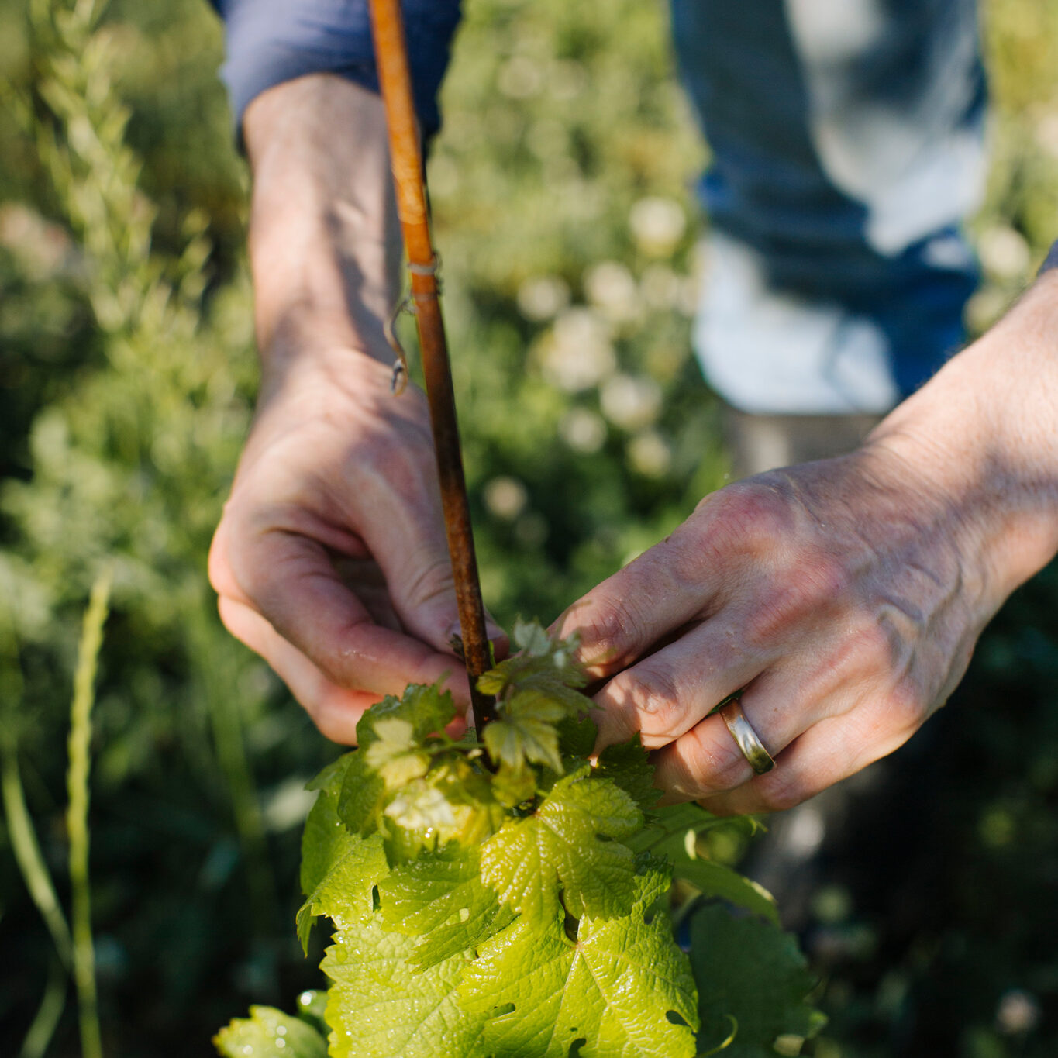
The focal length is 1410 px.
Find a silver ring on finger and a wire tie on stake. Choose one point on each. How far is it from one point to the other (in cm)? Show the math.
Silver ring on finger: pixel (746, 738), depth ≈ 40.5 cm
Wire tie on stake: pixel (397, 347), depth ≈ 36.2 cm
Difference in the image plane ≈ 14.4 cm
Depth difference = 40.5 − 36.2 = 4.3 cm
Distance = √(difference in the image plane² + depth difference²) = √(14.4² + 4.3²) = 15.0 cm
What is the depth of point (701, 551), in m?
0.40
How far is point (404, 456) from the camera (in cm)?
49.0
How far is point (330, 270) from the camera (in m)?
0.54
